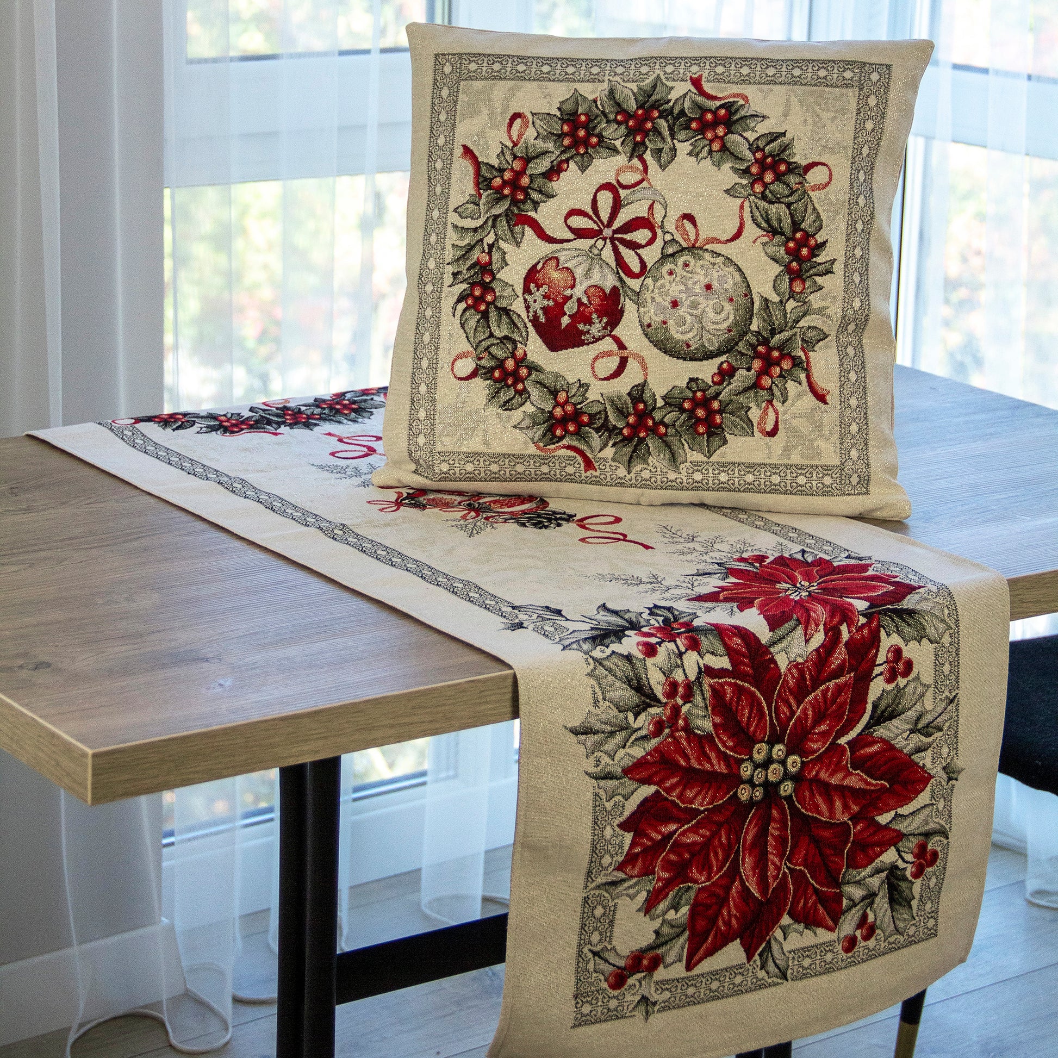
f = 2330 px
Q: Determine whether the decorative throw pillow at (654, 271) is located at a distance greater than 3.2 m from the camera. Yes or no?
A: no
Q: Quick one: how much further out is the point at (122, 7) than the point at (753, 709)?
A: roughly 0.78 m
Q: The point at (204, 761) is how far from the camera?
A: roughly 1.62 m
